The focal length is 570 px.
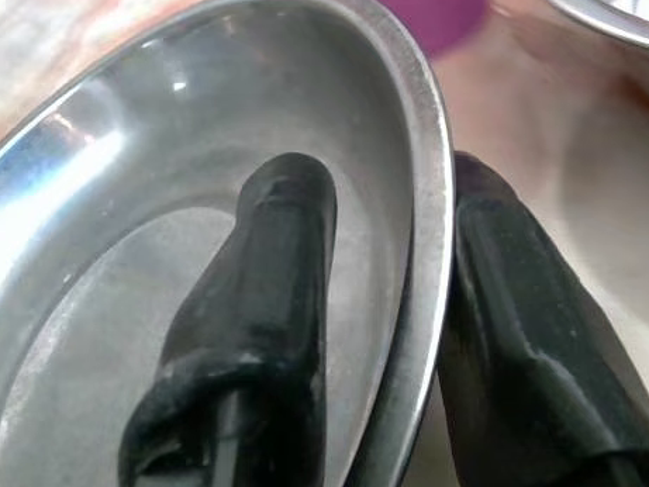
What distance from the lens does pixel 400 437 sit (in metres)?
0.062

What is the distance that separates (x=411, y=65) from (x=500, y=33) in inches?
4.09

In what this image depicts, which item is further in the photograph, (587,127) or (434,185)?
(587,127)

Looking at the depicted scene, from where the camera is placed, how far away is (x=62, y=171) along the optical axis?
0.652 feet

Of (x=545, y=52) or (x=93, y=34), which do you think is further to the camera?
(x=93, y=34)

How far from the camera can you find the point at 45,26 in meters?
0.396

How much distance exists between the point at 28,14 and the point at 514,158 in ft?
1.346

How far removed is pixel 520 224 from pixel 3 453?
15.5cm

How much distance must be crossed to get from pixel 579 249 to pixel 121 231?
0.459ft

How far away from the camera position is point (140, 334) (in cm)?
16.4

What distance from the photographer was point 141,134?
0.193 m

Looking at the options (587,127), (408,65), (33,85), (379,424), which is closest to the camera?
(379,424)

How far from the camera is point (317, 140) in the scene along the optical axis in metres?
0.149

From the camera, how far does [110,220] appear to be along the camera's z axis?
0.635 ft

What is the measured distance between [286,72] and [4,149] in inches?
4.24

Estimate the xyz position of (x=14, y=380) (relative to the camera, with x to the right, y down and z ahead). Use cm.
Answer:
(-9.2, 4.1, 17.8)

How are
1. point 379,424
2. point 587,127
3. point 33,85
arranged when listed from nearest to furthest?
point 379,424
point 587,127
point 33,85

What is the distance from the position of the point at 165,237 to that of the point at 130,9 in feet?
0.746

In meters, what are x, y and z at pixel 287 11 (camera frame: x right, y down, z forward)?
(-0.009, -0.056, 0.139)

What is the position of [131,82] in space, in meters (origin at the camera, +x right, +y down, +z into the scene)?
(-0.062, -0.052, 0.188)

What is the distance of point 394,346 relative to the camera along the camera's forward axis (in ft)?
0.214

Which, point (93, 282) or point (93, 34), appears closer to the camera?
point (93, 282)

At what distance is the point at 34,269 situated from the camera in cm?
19.4
